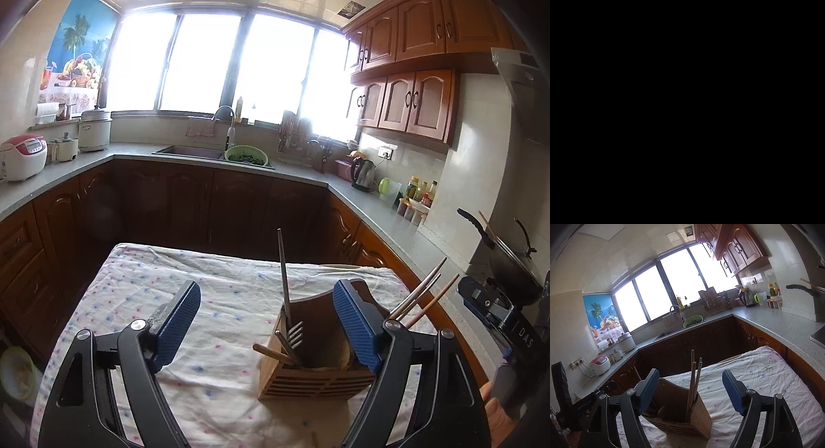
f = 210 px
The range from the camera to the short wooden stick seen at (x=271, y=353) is 16.4 cm.
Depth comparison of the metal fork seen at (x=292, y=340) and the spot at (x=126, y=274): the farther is the spot at (x=126, y=274).
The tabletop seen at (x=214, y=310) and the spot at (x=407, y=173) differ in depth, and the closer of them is the tabletop seen at (x=214, y=310).
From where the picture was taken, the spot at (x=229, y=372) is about 24.9 cm away.
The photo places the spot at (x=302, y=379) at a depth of 17.9 cm.
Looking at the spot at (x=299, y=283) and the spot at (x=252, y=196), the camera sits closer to the spot at (x=299, y=283).
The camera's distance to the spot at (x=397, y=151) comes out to 133.7 cm.
